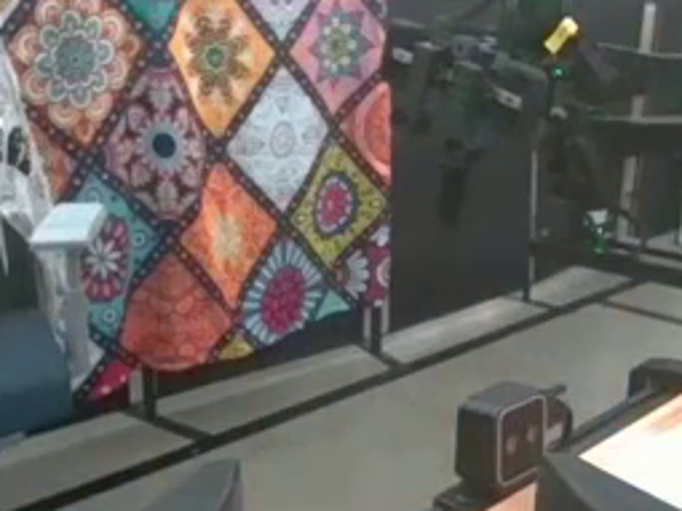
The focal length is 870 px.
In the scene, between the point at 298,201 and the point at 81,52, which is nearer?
the point at 81,52

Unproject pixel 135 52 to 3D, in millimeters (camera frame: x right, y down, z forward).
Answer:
(-505, -492, 2160)

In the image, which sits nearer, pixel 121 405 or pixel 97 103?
pixel 97 103

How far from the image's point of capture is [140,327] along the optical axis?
2.314 metres

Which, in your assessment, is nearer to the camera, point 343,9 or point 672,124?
point 672,124

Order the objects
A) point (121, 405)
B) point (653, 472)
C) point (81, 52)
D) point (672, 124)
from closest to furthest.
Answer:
point (653, 472) → point (672, 124) → point (81, 52) → point (121, 405)

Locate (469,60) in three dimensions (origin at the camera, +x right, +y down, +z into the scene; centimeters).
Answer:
(12.0, -18.3, 85.1)

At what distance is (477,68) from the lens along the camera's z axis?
84.7 cm

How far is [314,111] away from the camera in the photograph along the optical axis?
2600mm

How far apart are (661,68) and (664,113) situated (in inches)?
2.07

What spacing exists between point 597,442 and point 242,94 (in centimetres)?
200.1

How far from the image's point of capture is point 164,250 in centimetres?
231.6

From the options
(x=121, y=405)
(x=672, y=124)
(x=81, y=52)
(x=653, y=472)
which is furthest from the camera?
(x=121, y=405)

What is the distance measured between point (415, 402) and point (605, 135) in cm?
180.3

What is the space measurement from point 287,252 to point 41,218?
1046 millimetres

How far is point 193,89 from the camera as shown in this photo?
229.5cm

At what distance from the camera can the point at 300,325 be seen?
2.714 meters

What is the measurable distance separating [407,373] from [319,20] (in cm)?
112.1

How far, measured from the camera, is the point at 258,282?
257.2cm

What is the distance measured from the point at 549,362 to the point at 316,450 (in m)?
1.035

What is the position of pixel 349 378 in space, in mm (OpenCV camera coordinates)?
(23, 399, 2794)

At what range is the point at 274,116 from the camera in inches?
98.41

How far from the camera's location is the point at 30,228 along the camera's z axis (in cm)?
163.2
